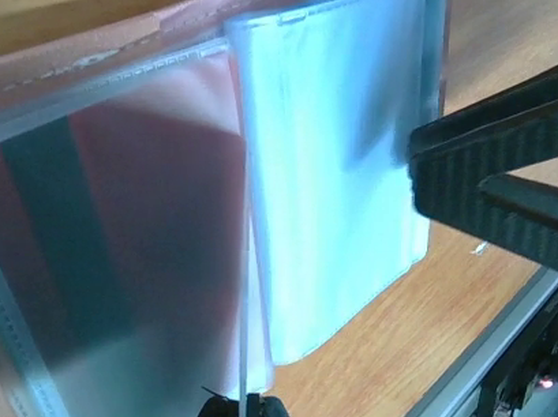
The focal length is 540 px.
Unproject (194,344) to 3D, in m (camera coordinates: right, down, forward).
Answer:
(-0.020, 0.031, 0.121)

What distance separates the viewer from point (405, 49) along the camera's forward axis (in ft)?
0.46

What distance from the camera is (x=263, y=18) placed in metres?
0.10

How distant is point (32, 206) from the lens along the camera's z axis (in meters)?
0.08

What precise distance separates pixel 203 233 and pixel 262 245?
0.066 ft

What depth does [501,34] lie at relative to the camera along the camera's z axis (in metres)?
0.20

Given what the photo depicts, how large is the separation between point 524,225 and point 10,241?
107mm

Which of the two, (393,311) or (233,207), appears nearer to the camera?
(233,207)

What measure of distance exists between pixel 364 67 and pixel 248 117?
3.6 cm

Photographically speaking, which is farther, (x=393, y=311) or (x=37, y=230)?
(x=393, y=311)

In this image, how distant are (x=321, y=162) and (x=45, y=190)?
0.220ft

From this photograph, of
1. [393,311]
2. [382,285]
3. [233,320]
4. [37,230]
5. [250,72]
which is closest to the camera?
[37,230]

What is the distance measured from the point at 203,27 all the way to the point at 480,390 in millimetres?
326

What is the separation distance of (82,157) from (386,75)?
8.1cm

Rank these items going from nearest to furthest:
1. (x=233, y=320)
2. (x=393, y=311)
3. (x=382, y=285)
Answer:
(x=233, y=320) < (x=382, y=285) < (x=393, y=311)

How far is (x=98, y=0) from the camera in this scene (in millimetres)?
88

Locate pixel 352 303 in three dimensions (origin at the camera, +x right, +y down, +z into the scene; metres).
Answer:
(0.022, 0.029, 0.164)

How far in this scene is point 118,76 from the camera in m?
0.09

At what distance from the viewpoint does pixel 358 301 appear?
166 millimetres

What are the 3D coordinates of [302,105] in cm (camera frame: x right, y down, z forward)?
(0.5, -2.2, 11.8)

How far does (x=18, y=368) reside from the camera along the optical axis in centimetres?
9.0

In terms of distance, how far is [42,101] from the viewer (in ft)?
0.27

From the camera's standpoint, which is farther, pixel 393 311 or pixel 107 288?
pixel 393 311
